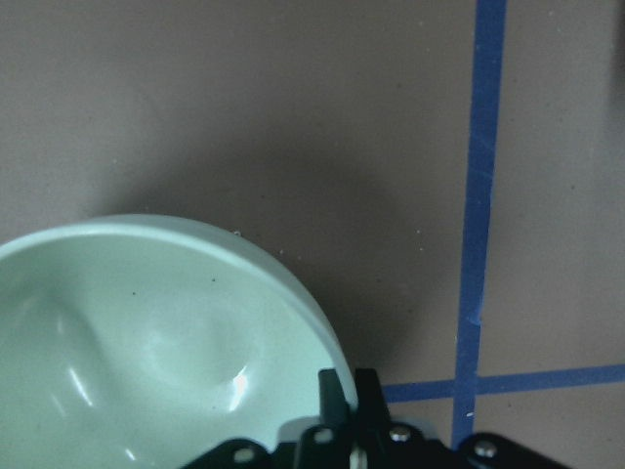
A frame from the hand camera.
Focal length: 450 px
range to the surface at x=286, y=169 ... 17 cm
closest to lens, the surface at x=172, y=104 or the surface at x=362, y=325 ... The surface at x=172, y=104
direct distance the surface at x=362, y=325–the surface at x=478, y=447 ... 9 cm
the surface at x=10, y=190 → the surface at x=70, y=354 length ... 6 cm
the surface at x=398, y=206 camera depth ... 17 cm
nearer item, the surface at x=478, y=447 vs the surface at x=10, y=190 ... The surface at x=478, y=447
